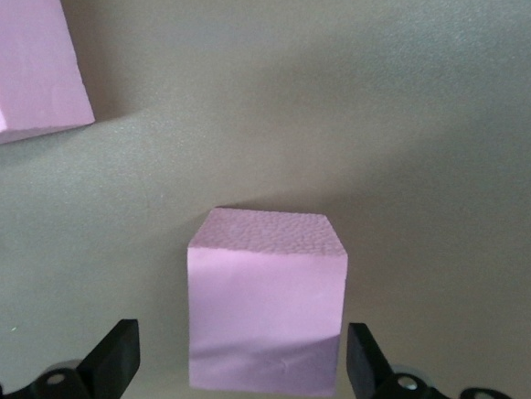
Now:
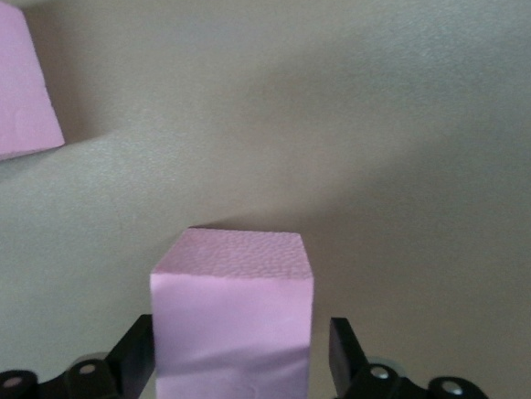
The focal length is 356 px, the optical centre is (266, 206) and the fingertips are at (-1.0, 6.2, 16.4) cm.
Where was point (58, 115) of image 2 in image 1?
[88, 93]
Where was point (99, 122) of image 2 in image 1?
[129, 100]
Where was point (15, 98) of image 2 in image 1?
[51, 73]
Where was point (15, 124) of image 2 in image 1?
[51, 100]
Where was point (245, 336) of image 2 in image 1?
[278, 311]
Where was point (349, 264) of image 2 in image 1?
[372, 247]
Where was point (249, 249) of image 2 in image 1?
[278, 228]
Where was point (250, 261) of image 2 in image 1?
[283, 238]
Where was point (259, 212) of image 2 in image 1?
[284, 194]
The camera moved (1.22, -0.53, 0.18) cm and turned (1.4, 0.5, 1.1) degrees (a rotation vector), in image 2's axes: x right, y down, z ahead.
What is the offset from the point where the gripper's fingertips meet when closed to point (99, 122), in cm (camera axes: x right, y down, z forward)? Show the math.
In image 1: (129, 100)
Lens distortion: small
Corrected for the turn = (129, 100) rotated by (-1.4, -0.5, -1.1) degrees = (124, 112)
Shift in x = 124 - 99 = 25 px
Pixels from centre = 124 - 266 = -142 px
Depth = (focal length * move right - pixels from centre * move ahead) / shift = (356 * 1.22 - (-142) * 0.18) / 25 = (434.32 - (-25.56)) / 25 = 459.88 / 25 = 18.4 cm
Right of the camera = (x - centre x) * depth / focal length = (99 - 266) * 18.4 / 356 = -8.6 cm
Down from the camera = (y - centre y) * depth / focal length = (122 - 206) * 18.4 / 356 = -4.3 cm
Offset = (right, down, depth) - fingertips = (-8.6, -4.3, 18.4) - (-1.0, 6.2, 16.4) = (-7.6, -10.5, 2.0) cm
Between the fingers? no
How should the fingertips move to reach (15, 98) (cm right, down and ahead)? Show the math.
In image 1: (51, 73)
Lens distortion: small
Corrected for the turn = (51, 73) rotated by (-1.4, -0.5, -1.1) degrees = (46, 86)
Shift in x = 46 - 15 = 31 px
Pixels from centre = 46 - 266 = -220 px
Depth = (focal length * move right - pixels from centre * move ahead) / shift = (356 * 1.22 - (-220) * 0.18) / 31 = (434.32 - (-39.6)) / 31 = 473.92 / 31 = 15.3 cm
Right of the camera = (x - centre x) * depth / focal length = (15 - 266) * 15.3 / 356 = -10.8 cm
Down from the camera = (y - centre y) * depth / focal length = (98 - 206) * 15.3 / 356 = -4.6 cm
Offset = (right, down, depth) - fingertips = (-10.8, -4.6, 15.3) - (-1.0, 6.2, 16.4) = (-9.8, -10.8, -1.1) cm
Between the fingers? no
